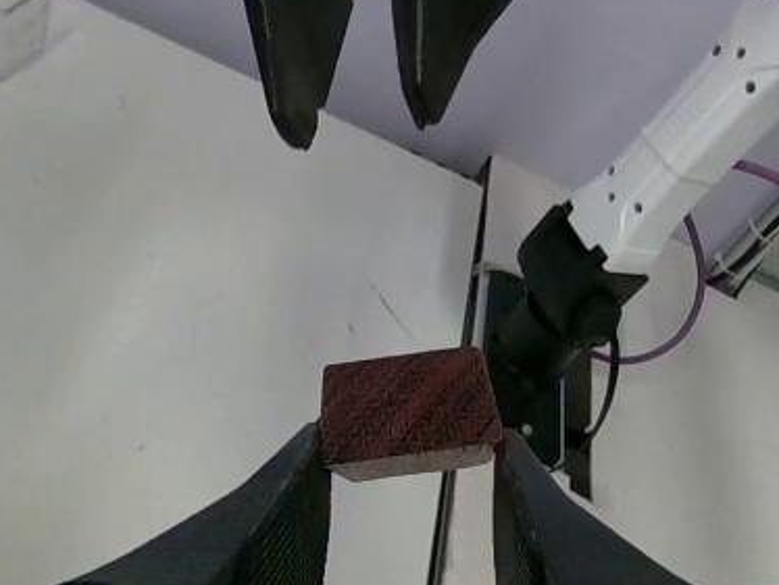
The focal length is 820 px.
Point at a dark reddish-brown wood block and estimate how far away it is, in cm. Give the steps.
Location: (411, 413)
Endpoints: (319, 427), (495, 403)
Size in the image = √((495 - 319)² + (427 - 403)²) = 178 px
Physical size ≈ 3.0 cm
Distance from the camera = focal length · physical size / size in the image = 820 · 3.0 / 178 = 13.8 cm
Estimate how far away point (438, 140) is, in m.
0.861
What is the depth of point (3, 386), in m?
0.480
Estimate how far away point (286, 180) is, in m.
0.722
